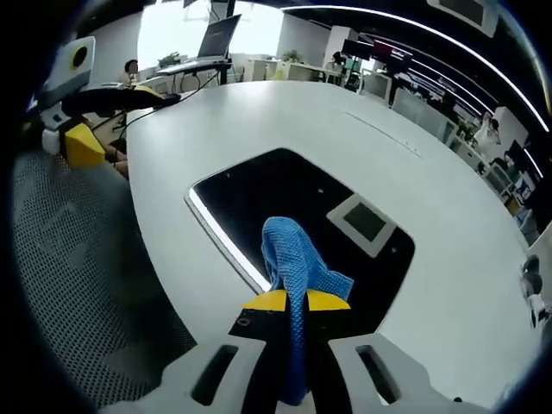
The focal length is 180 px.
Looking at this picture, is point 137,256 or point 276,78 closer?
point 137,256

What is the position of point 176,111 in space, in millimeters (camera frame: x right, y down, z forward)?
(-284, -256, 358)

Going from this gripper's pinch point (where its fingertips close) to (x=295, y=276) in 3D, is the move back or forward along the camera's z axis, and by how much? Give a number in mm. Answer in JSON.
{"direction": "back", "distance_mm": 25}

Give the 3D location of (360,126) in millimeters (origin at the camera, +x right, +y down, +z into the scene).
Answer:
(202, -227, 427)

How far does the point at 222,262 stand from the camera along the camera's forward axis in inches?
5.49

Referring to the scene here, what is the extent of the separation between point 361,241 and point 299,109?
391mm

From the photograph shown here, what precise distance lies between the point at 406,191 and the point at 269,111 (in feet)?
1.11

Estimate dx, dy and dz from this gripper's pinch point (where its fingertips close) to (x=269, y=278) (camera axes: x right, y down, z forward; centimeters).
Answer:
(-2.4, -0.3, 0.5)

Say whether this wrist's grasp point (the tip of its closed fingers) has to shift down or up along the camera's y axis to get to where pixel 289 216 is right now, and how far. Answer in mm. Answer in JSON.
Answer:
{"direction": "up", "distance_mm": 49}

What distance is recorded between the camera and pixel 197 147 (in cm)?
24.5

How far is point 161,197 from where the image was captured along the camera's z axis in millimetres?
174

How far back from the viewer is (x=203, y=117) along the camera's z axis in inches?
12.96

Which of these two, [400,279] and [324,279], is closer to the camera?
[324,279]

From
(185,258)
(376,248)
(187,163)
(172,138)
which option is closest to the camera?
(185,258)

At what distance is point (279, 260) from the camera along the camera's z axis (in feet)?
0.37

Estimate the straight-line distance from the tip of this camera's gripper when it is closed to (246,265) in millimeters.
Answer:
46

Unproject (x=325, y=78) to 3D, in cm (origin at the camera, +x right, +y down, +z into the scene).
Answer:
(86.6, -289.2, 318.2)

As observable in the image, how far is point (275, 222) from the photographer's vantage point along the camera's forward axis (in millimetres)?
126

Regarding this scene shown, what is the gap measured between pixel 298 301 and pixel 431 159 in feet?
1.90

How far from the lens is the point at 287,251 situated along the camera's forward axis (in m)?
0.11

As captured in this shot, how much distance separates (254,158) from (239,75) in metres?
4.62

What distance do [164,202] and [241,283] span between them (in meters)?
0.13

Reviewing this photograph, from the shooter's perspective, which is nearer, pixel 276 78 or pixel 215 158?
pixel 215 158

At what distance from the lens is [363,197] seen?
0.721ft

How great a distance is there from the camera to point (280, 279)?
0.11 m

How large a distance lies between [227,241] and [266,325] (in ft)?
0.31

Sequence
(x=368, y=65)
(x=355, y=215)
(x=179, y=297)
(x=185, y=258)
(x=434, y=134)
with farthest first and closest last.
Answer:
(x=368, y=65), (x=434, y=134), (x=355, y=215), (x=185, y=258), (x=179, y=297)
